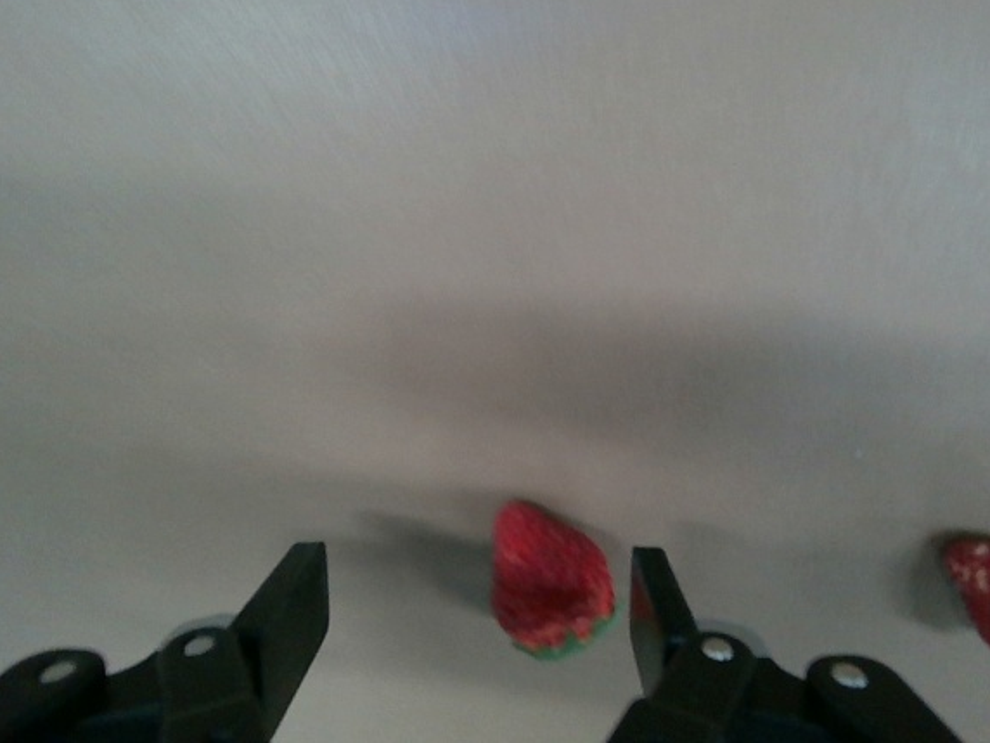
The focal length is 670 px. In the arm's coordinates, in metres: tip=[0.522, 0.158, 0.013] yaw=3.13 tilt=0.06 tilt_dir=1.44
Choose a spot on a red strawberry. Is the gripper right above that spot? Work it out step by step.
Red strawberry: at (551, 577)
Where the gripper would land: (485, 550)
Offset right in the image ≈ 0.016 m
Offset up in the image ≈ -0.001 m
Image right, in the arm's axes = (cos(yaw), sin(yaw)) = (cos(3.13), sin(3.13)) = (-1.000, 0.012)
Image up, in the arm's axes = (-sin(yaw), cos(yaw)) = (-0.012, -1.000)
Move = offset right × image right + offset up × image up = 0.016 × (-1.000, 0.012) + (-0.001) × (-0.012, -1.000) = (-0.016, 0.001) m
New position = tip + move = (0.522, 0.158) + (-0.016, 0.001) = (0.506, 0.159) m
Distance to move = √((-0.016)² + 0.001²) = 0.016 m
Lined up (within 0.02 m)? 0.016 < 0.02, so yes
